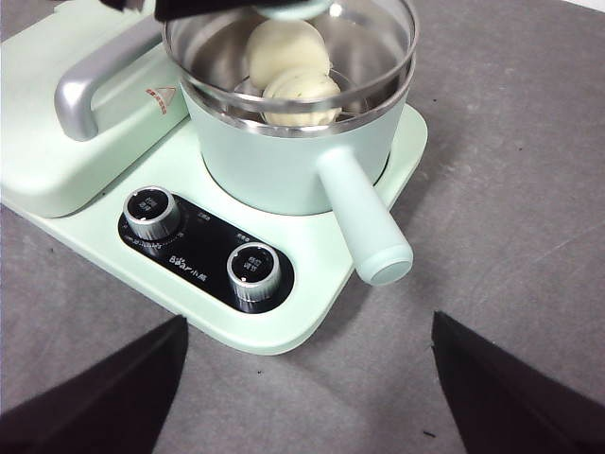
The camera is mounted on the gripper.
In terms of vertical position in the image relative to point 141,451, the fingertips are further up.
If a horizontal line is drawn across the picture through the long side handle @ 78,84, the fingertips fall below it.
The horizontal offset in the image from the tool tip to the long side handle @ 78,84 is 0.15 m to the left.
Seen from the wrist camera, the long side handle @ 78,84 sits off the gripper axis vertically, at 0.06 m up.
